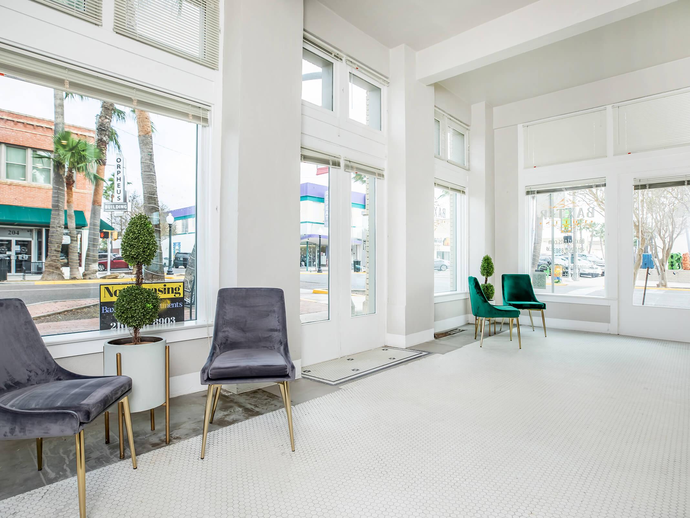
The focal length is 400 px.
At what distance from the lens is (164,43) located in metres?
3.23

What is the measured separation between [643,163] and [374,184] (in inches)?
161

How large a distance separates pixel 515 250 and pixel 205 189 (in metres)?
5.58

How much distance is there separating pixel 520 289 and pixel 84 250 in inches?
232

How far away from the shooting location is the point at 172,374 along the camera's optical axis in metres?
3.22

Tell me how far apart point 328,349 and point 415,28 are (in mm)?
4036

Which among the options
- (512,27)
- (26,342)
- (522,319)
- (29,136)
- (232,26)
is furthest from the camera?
(522,319)

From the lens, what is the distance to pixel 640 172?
5.93 metres

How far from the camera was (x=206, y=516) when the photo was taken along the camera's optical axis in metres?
1.74

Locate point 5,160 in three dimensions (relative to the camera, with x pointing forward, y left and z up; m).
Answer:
(2.57, 2.22, 0.65)

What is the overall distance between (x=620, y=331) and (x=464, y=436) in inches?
193

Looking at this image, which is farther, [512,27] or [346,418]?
[512,27]

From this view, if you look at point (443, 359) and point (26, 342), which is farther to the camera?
point (443, 359)

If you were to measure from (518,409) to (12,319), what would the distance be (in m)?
3.33

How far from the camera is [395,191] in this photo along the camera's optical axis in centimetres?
533

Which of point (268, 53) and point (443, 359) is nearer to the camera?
point (268, 53)

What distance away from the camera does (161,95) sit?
3236 mm

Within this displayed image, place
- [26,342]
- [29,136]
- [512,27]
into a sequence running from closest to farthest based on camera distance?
[26,342]
[29,136]
[512,27]

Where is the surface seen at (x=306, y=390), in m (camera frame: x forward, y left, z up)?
(3.48, 0.34, -1.16)

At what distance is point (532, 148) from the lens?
6.98 metres

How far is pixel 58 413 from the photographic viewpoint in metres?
1.62

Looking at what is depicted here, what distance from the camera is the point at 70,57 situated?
2722 millimetres

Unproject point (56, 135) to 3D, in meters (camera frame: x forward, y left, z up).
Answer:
(2.77, 2.03, 0.87)
